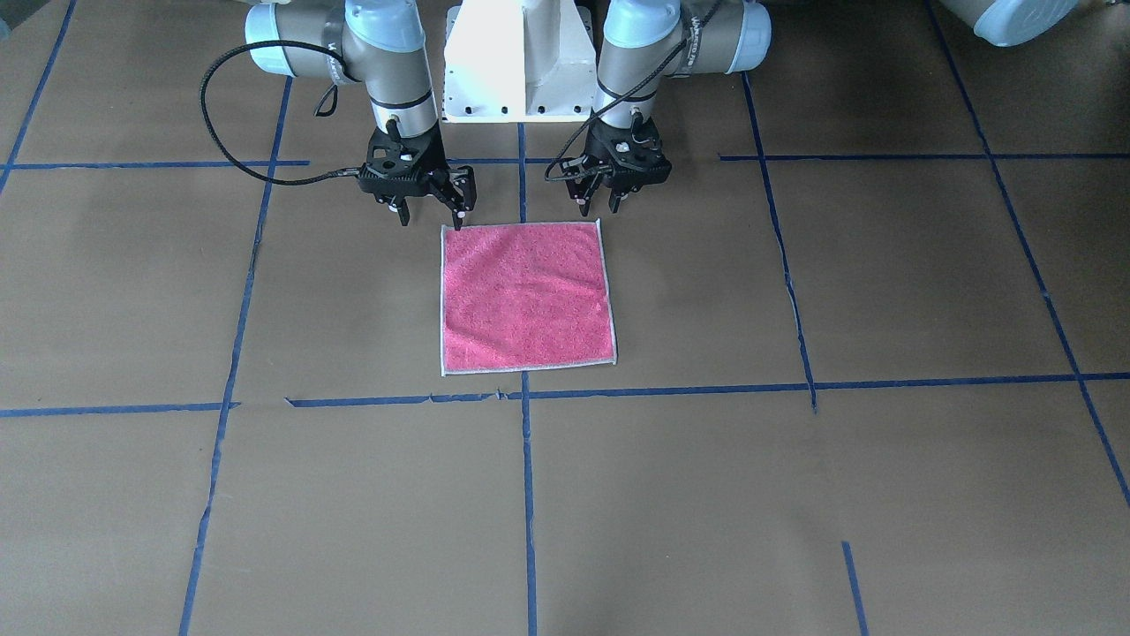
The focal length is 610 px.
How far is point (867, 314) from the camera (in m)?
0.911
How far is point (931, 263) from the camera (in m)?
0.954
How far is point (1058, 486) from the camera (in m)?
0.813
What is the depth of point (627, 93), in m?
0.710
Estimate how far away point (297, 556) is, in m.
0.743
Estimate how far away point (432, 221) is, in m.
0.940
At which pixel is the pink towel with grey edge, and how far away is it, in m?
(516, 296), 0.888 m
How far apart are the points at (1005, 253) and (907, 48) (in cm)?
44.5
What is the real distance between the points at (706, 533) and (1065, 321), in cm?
65.6
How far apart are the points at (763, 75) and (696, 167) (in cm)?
24.7
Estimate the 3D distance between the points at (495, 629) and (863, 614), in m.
0.444
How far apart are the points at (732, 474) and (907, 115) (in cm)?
73.5
